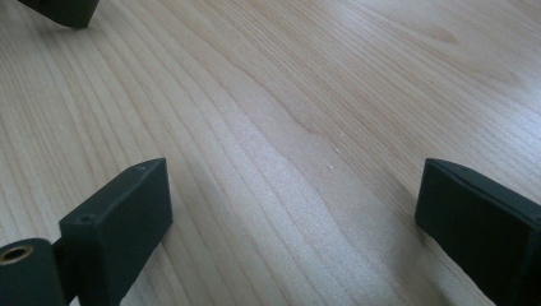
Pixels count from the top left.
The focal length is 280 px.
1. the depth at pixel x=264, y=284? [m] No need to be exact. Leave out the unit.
0.09
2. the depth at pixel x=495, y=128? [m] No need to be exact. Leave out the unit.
0.11
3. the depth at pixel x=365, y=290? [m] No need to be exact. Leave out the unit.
0.09
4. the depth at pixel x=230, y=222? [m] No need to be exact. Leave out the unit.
0.10
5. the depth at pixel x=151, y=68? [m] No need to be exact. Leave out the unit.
0.13
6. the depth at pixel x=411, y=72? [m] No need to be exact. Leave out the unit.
0.13
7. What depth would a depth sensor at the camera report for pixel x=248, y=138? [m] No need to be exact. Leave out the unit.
0.11
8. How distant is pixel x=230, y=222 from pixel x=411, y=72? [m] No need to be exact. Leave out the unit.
0.11
